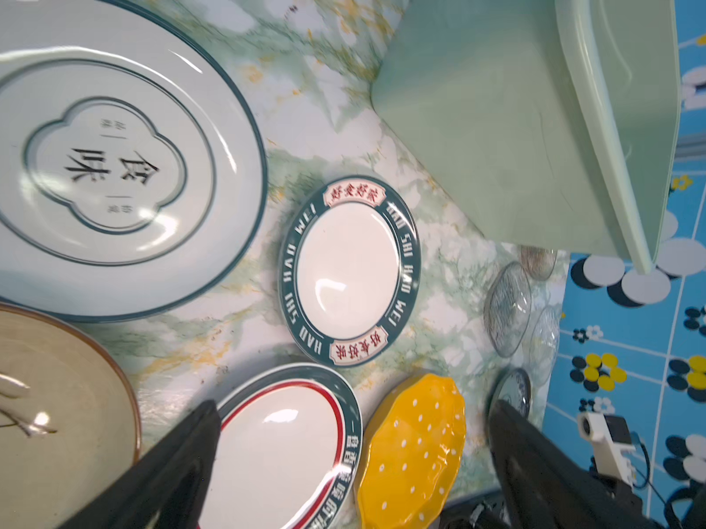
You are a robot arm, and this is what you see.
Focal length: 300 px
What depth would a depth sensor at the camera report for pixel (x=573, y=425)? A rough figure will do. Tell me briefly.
The distance from the camera to pixel (x=573, y=425) is 71 centimeters.
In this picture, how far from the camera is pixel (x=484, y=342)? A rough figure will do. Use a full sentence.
Relative to the camera, pixel (x=484, y=342) sits at a depth of 52 centimeters.
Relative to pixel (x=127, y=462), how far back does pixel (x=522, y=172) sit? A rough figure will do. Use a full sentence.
The additional distance from the camera to pixel (x=522, y=172), beyond pixel (x=127, y=462), is 9 centimeters.
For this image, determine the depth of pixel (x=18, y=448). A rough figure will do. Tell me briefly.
In camera coordinates, pixel (x=18, y=448) has a depth of 17 centimeters.
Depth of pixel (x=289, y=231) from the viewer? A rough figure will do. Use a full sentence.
From the viewpoint of this photo, pixel (x=289, y=231) is 26 centimeters away.
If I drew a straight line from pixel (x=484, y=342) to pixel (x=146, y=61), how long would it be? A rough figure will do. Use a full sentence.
Measured in 3D, the distance from pixel (x=484, y=342) to pixel (x=146, y=61) is 56 centimeters.
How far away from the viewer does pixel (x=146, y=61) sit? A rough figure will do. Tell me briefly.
The camera's distance to pixel (x=146, y=61) comes out to 19 centimeters.
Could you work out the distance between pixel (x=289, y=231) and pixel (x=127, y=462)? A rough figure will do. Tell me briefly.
The estimated distance from pixel (x=127, y=462) to pixel (x=289, y=231) is 18 centimeters.
